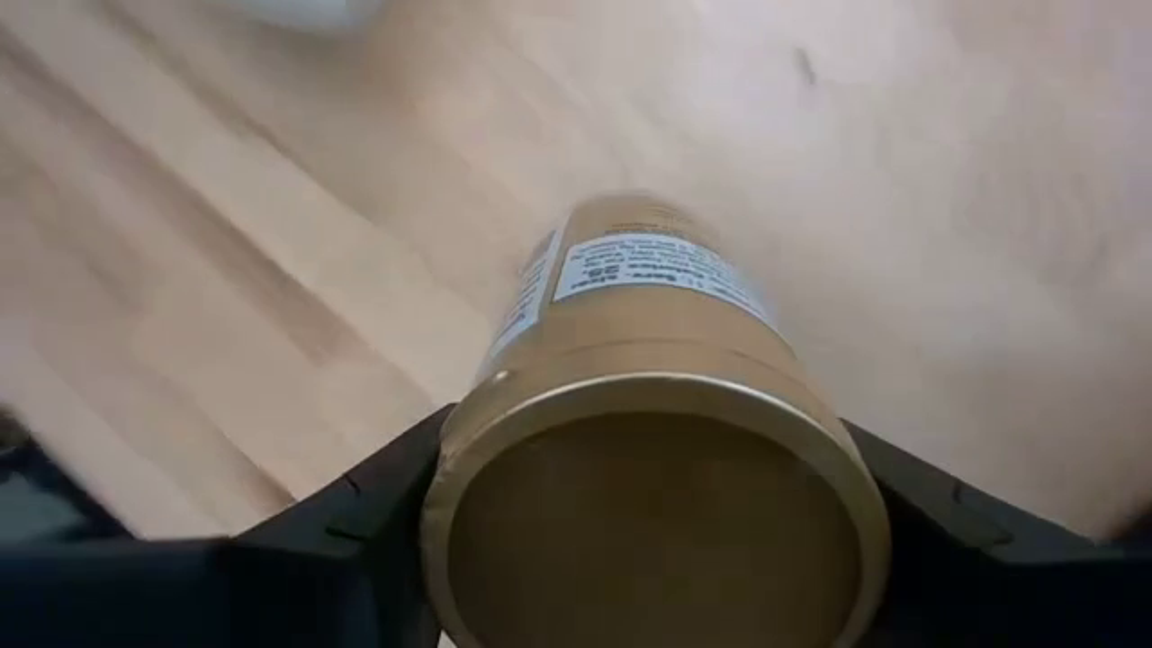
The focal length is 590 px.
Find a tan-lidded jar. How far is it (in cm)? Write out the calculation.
Pixel: (654, 504)
Edge pixels: (449, 422), (839, 422)
Apparent size = 839 - 449 = 390 px
Actual size ≈ 4.7 cm
Distance from the camera = focal length × actual size / apparent size = 590 × 4.7 / 390 = 7.1 cm
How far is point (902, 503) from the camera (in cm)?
7.1
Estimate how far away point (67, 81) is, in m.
0.285
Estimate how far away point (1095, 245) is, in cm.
19.9
